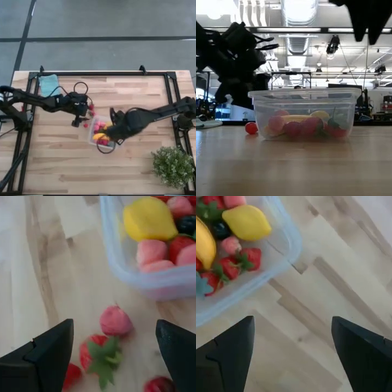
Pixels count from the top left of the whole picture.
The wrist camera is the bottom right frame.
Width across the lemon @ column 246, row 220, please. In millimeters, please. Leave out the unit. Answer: 46
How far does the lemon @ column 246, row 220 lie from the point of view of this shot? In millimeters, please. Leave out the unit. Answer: 218
